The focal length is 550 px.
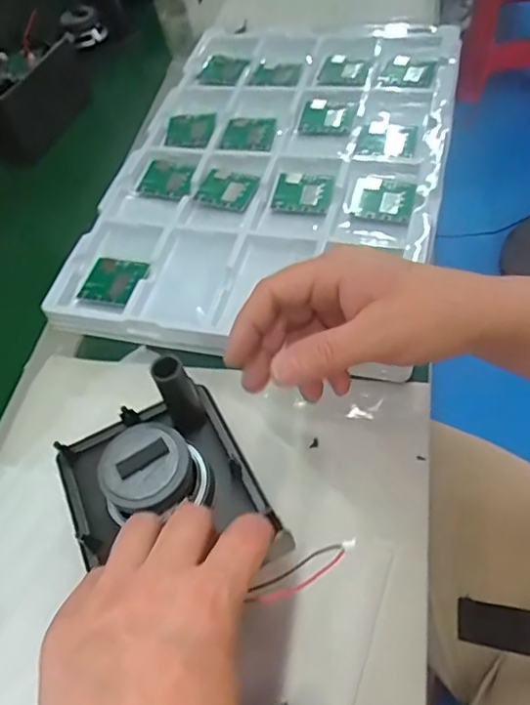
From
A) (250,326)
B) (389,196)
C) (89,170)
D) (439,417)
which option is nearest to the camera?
(250,326)

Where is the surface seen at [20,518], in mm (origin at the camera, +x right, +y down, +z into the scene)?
(-177, 120, 400)

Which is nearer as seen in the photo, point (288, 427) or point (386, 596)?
point (386, 596)

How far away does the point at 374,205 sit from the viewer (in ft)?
1.667

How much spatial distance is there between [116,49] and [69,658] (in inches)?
33.69

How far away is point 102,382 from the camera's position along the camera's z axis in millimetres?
461

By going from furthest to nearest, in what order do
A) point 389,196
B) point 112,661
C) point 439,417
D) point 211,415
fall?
1. point 439,417
2. point 389,196
3. point 211,415
4. point 112,661

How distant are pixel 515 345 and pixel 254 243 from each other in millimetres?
260

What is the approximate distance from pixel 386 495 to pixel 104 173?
603 millimetres

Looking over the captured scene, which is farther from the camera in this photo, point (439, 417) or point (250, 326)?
point (439, 417)

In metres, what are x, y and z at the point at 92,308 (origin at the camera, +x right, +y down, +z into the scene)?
(-0.149, -0.038, 0.477)

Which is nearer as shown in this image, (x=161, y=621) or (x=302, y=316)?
(x=161, y=621)

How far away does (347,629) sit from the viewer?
332mm

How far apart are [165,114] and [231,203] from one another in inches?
7.05

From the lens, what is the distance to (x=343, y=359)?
0.280 metres

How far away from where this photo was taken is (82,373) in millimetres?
469

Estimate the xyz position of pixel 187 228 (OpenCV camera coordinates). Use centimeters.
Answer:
(-7.3, -11.7, 51.9)

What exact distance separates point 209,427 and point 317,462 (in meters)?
0.081

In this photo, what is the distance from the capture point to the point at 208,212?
53.7cm

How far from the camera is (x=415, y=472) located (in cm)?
38.5

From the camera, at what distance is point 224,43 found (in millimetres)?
698

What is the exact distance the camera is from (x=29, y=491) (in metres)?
0.410

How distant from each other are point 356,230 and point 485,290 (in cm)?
22.8
